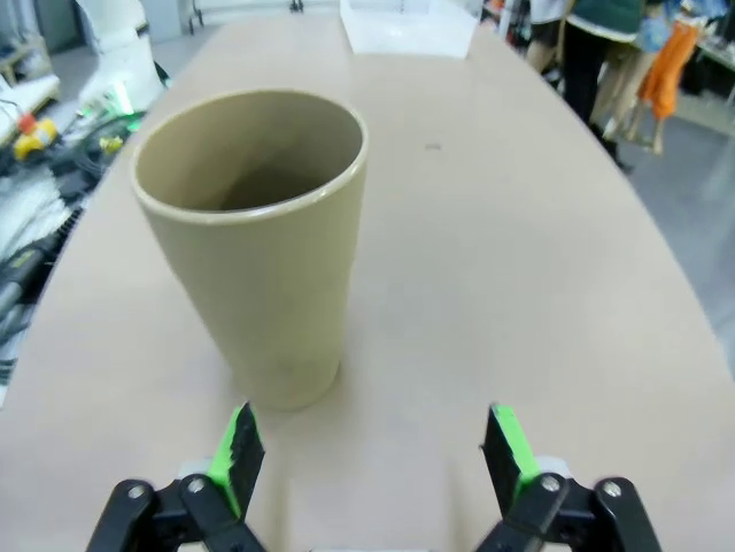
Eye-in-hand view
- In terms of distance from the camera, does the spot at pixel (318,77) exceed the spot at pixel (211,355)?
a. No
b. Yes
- b
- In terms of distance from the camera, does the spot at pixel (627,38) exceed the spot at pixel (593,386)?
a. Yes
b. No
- a
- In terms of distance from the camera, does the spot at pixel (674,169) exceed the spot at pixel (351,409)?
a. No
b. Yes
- b
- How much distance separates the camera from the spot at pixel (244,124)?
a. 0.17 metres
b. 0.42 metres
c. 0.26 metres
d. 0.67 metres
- a
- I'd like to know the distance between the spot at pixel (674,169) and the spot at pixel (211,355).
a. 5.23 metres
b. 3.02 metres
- b
